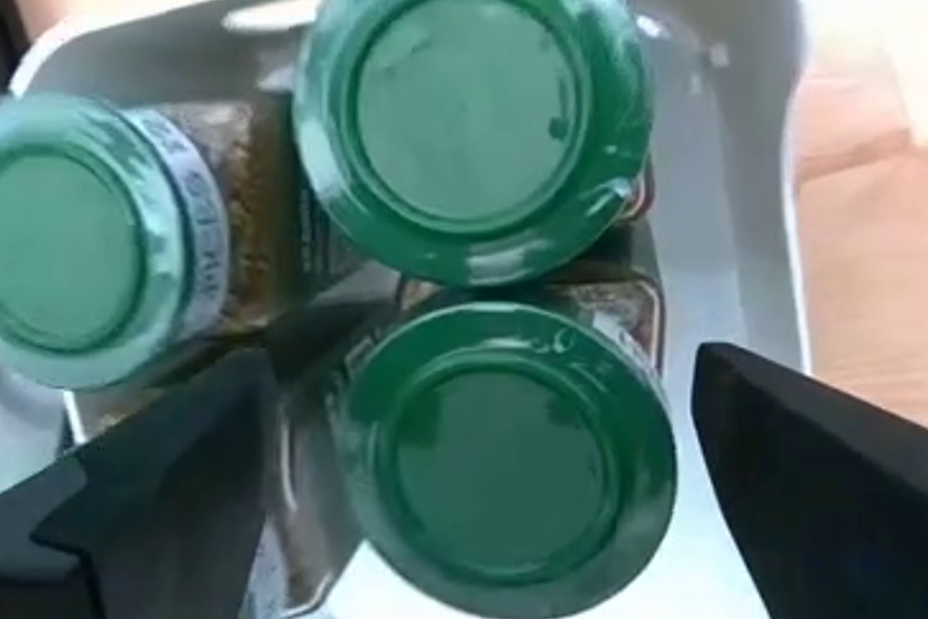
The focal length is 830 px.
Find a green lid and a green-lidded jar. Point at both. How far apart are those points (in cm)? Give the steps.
Green lid: pixel (474, 93), depth ≈ 9.7 cm
Green-lidded jar: pixel (121, 246), depth ≈ 11.4 cm
Gap in the image plane ≈ 5.0 cm
Depth gap = 11.4 - 9.7 = 1.7 cm
Total distance = √(gap in the image plane² + depth gap²) = √(5.0² + 1.7²) = 5.3 cm
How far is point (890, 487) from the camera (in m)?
0.068
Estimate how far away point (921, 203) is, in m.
0.188
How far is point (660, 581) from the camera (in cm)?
21.9
